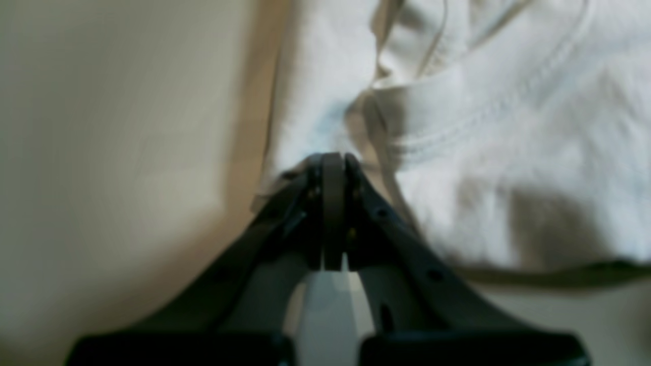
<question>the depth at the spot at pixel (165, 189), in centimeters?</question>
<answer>11.8 centimeters</answer>
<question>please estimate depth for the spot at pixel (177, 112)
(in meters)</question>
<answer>0.123 meters</answer>
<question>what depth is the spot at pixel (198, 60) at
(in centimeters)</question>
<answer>12.7 centimeters</answer>
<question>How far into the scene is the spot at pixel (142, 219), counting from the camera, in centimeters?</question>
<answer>11.5 centimeters</answer>
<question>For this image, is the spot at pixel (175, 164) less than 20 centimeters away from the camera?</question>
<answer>yes</answer>
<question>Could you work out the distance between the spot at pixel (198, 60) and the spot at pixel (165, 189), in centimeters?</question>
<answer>6.1 centimeters</answer>
